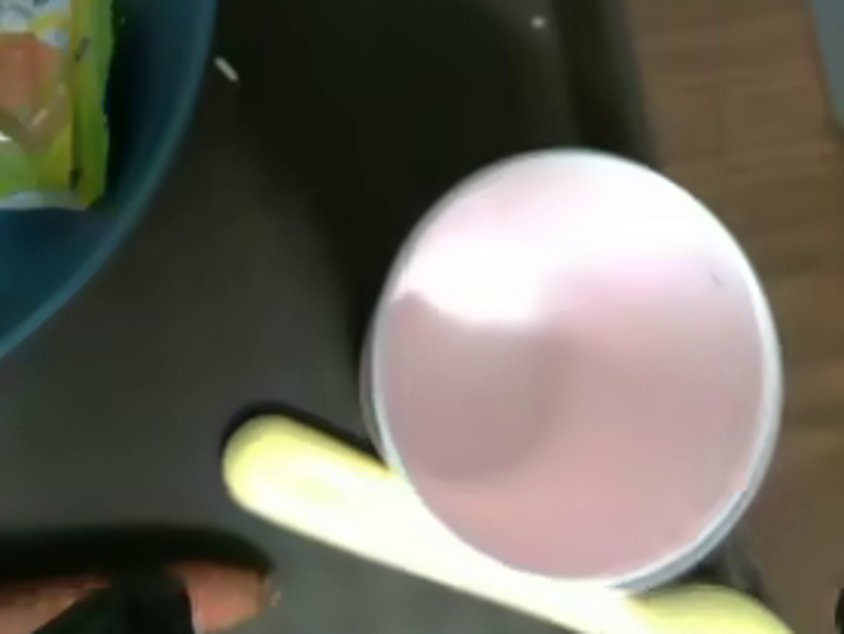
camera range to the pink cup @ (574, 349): 0.212m
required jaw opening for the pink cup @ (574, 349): 0.076m
